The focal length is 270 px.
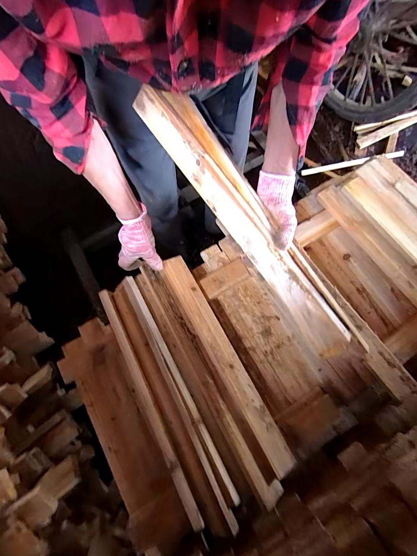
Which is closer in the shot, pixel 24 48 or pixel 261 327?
pixel 24 48

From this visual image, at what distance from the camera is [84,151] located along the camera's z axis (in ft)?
1.254

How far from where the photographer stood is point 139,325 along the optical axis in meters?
0.564

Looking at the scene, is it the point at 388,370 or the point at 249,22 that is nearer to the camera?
the point at 249,22

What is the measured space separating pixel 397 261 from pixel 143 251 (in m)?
0.595

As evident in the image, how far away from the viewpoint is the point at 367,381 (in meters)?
0.542

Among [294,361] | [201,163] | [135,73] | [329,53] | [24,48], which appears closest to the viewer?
[24,48]

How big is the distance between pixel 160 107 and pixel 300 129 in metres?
0.232

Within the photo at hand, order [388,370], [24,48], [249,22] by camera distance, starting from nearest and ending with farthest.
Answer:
[249,22] < [24,48] < [388,370]

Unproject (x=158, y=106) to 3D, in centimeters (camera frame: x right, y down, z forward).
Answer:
(-8.4, -28.9, 44.6)

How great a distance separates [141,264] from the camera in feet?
2.016

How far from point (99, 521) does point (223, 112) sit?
1018mm

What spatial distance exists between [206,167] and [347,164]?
1056mm

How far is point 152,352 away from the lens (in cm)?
55.1

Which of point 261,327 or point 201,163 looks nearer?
point 201,163

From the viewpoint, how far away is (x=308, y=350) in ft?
2.080

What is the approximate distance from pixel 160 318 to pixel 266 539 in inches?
17.45

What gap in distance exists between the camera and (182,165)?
46.0cm

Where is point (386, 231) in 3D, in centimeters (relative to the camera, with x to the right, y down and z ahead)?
(44.1, -11.5, 65.6)

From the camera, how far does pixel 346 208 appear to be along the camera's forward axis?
0.681 meters

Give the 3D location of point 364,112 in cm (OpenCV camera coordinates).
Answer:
(74.5, -78.8, 126.2)

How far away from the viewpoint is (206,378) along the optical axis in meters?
0.554

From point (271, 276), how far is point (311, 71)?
285 mm
